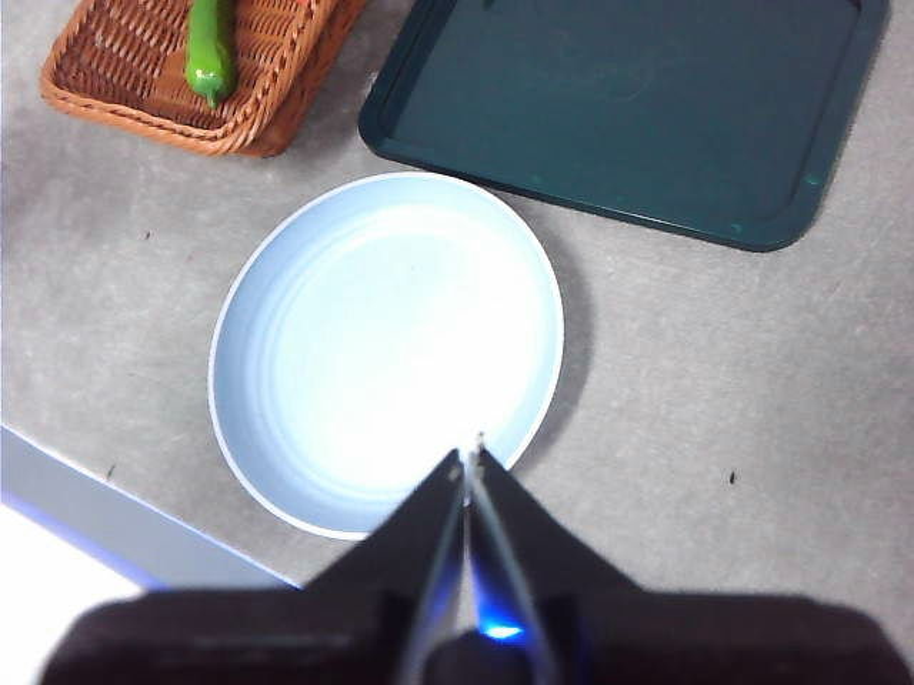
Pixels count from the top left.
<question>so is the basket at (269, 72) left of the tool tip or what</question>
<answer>Yes</answer>
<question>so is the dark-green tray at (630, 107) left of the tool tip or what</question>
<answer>No</answer>
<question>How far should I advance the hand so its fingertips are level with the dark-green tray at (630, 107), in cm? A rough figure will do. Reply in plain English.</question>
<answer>Looking down the gripper's axis, the fingertips are behind the dark-green tray at (630, 107) by 27 centimeters.</answer>
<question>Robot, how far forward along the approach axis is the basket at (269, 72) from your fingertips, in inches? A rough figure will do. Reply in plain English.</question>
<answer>For the fingertips to be even with the basket at (269, 72), the arm must advance 11 inches.</answer>
